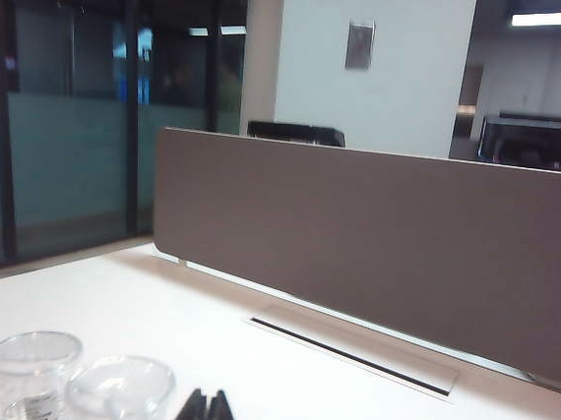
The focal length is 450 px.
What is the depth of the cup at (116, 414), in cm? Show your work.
True size ≈ 7.5 cm
Endpoints: (73, 414), (163, 414)
Apparent size = 163 − 73 = 90 px
Depth = focal length × true size / apparent size = 450 × 7.5 / 90 = 37.5 cm
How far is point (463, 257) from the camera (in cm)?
76.8
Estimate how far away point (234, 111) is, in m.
4.175
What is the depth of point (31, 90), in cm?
295.0
